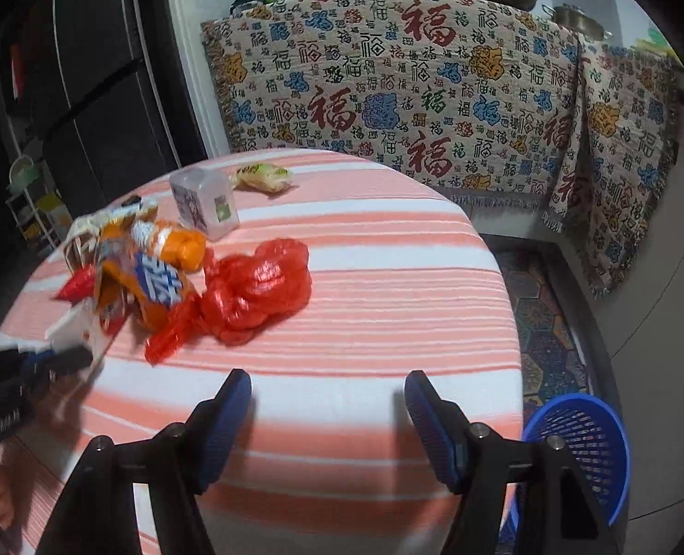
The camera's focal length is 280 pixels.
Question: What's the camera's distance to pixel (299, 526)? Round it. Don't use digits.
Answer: nine centimetres

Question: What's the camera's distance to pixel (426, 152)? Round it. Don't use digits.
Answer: sixty-five centimetres

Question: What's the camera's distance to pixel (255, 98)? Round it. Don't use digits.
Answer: sixty centimetres

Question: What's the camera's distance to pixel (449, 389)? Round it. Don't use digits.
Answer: thirteen centimetres

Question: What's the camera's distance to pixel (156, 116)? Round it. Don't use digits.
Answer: fifty-nine centimetres

